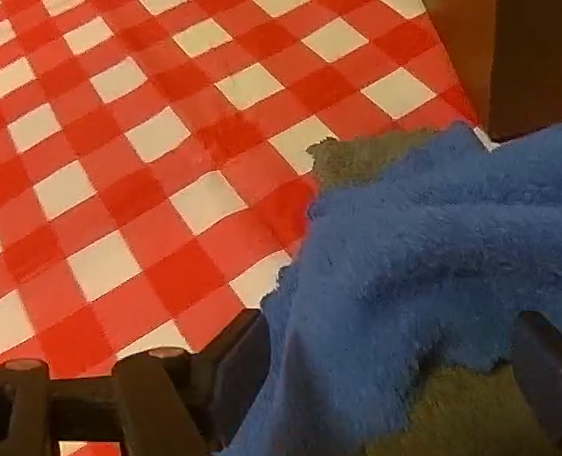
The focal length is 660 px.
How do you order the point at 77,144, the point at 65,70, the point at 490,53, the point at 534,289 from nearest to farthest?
the point at 534,289, the point at 490,53, the point at 77,144, the point at 65,70

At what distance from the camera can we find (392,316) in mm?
164

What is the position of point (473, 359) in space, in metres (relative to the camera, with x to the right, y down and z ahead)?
(0.053, 0.038, 0.176)

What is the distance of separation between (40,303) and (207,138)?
113 millimetres

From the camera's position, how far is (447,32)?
0.318 m

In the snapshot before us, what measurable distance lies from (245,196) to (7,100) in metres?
0.175

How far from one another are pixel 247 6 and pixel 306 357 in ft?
0.889

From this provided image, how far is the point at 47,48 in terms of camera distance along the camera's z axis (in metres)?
0.389

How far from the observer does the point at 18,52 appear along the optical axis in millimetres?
392

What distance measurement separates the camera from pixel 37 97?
361mm

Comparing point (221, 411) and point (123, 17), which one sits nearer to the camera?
point (221, 411)

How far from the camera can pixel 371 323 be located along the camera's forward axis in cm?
16.3

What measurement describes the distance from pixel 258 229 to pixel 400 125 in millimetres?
86

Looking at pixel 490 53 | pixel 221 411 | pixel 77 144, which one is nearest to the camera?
pixel 221 411

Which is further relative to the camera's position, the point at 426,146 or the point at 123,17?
the point at 123,17

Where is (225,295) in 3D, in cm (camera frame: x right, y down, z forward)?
(-2.3, 2.8, 26.6)

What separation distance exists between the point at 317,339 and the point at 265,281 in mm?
100

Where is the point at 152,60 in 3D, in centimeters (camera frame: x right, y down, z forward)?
(-7.5, -9.3, 36.2)

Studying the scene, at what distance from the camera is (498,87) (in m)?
0.262

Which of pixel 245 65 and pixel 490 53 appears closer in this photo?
pixel 490 53

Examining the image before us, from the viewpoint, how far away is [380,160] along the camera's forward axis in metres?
0.291

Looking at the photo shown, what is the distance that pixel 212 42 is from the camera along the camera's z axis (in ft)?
1.201

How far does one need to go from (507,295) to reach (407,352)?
1.30 inches
